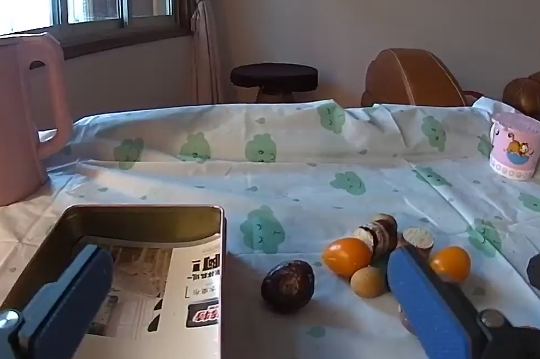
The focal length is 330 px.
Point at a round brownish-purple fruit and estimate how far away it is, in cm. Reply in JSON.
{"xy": [287, 288], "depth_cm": 22.7}
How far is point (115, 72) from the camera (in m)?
1.620
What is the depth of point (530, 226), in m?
0.289
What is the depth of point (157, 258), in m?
0.281
